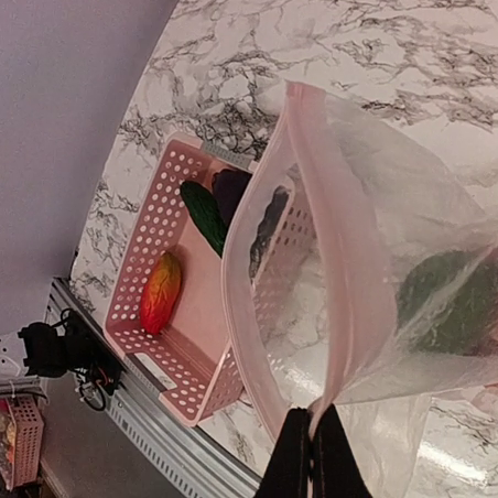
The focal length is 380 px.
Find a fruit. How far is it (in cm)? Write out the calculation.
Location: (160, 294)
Edges: (143, 287), (177, 299)
Size in the image = sqrt((177 - 143)**2 + (299 - 287)**2) = 36 px
Real size ~ 4.9 cm
Depth = focal length * real size / size in the image = 380 * 4.9 / 36 = 51.7 cm
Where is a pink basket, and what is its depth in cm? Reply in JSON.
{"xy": [187, 360], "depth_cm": 47.9}
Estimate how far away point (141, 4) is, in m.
0.656
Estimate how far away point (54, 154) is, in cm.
62.8
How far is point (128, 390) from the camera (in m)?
0.554
